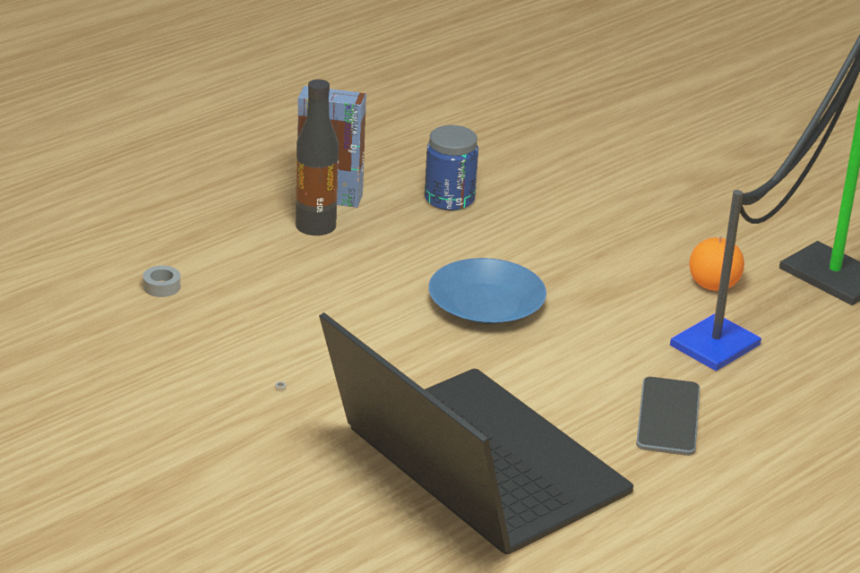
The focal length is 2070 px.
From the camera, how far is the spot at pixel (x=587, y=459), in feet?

about 8.4 feet

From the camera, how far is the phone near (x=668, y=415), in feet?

about 8.7 feet

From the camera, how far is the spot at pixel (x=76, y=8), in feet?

about 11.8 feet

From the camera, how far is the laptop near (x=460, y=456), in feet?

about 7.8 feet

